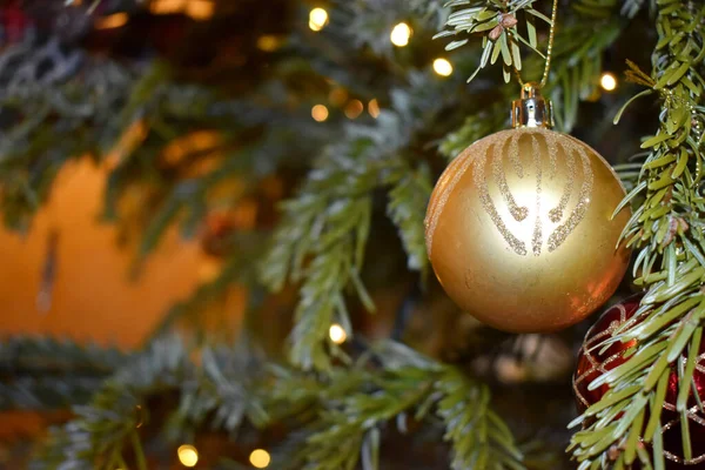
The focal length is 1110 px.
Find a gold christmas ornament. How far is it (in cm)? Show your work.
Location: (526, 225)
Edges: (526, 84), (529, 330)
Size in pixels = √((529 − 526)² + (330 − 84)²) = 246 px
True size ≈ 7.1 cm
Distance = focal length × true size / size in pixels = 1110 × 7.1 / 246 = 32.0 cm
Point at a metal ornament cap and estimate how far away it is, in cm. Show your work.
Location: (531, 108)
Edges: (523, 85), (537, 126)
Size in pixels = √((537 − 523)² + (126 − 85)²) = 43 px
True size ≈ 1.3 cm
Distance = focal length × true size / size in pixels = 1110 × 1.3 / 43 = 33.6 cm
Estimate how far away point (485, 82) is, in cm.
41.3
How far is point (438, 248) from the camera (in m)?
0.326
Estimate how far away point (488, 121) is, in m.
0.374
